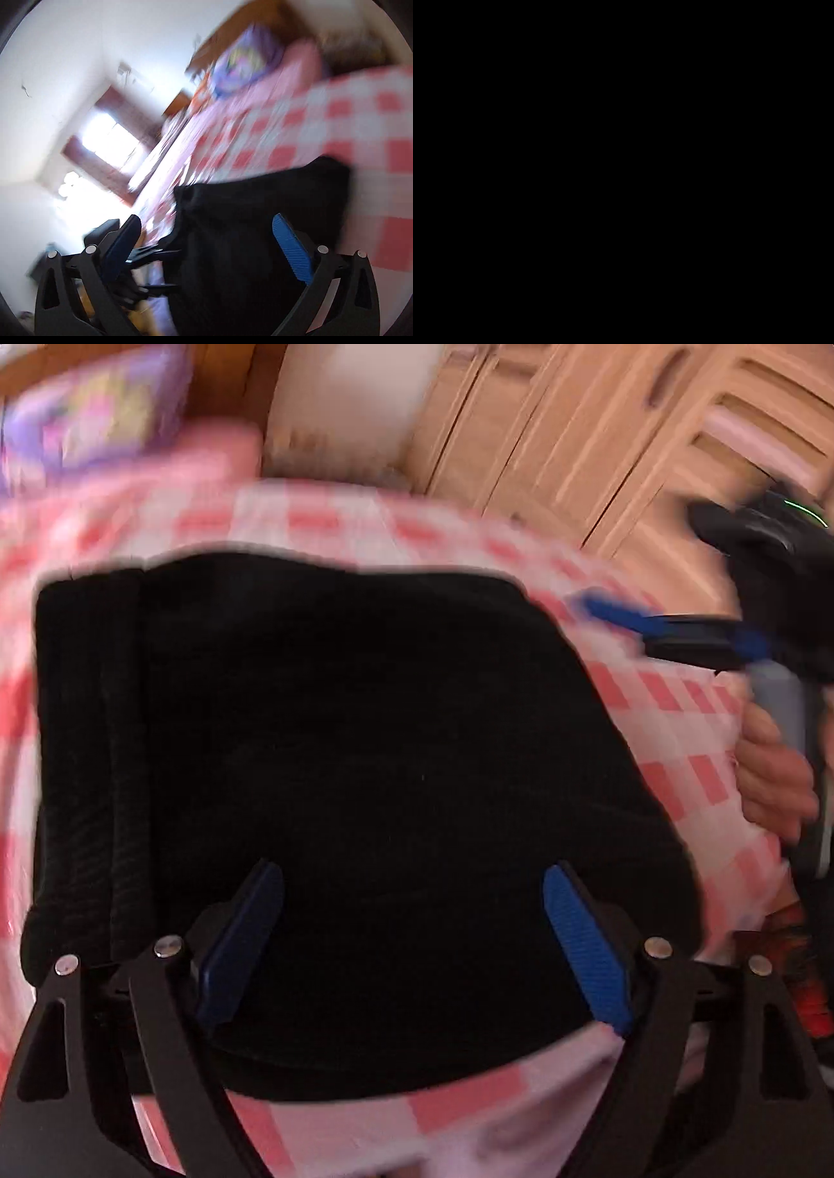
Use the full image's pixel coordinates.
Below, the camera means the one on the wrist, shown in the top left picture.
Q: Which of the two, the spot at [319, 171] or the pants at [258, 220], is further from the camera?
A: the pants at [258, 220]
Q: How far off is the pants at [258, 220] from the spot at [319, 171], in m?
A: 0.117 m
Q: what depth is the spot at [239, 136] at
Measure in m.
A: 0.482 m
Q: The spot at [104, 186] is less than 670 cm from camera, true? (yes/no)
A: yes
